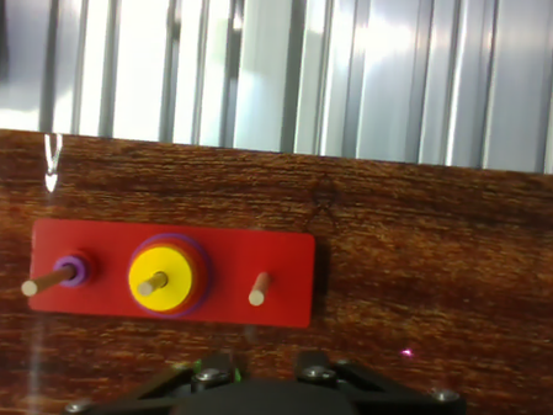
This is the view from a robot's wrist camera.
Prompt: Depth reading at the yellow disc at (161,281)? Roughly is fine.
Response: 306mm

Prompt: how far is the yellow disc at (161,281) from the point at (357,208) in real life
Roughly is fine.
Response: 128mm

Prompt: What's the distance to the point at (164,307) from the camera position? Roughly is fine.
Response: 313mm

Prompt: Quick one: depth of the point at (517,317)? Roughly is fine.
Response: 344mm

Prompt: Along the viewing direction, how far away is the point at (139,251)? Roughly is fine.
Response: 324mm

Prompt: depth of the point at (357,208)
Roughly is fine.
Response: 347mm

